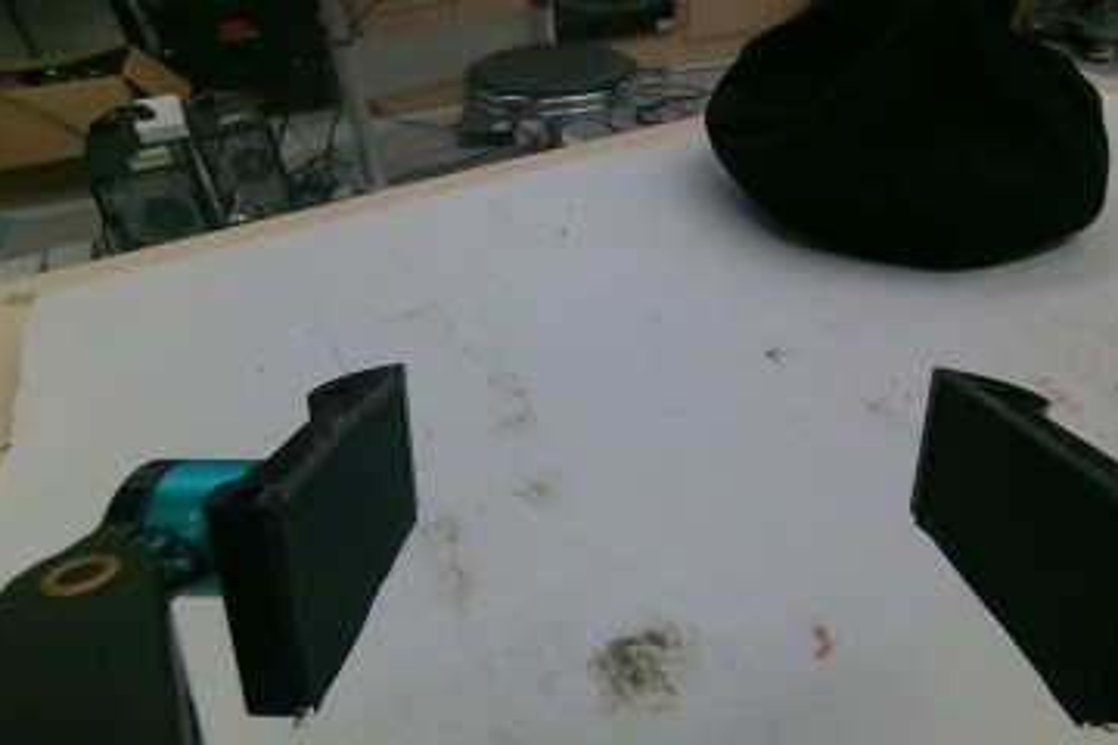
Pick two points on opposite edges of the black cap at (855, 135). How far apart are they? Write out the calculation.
Real size ≈ 21.8 cm
Edge pixels: (709, 135), (1107, 135)
Size in the image = 1107 - 709 = 398 px
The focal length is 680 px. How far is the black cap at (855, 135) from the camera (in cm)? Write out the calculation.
Depth = focal length * real size / size in the image = 680 * 21.8 / 398 = 37.2 cm
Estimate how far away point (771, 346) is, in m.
0.316
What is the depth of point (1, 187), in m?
1.958
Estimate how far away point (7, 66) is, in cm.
212.5
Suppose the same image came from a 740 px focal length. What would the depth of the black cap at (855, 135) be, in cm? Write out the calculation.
Depth = focal length * real size / size in the image = 740 * 21.8 / 398 = 40.5 cm
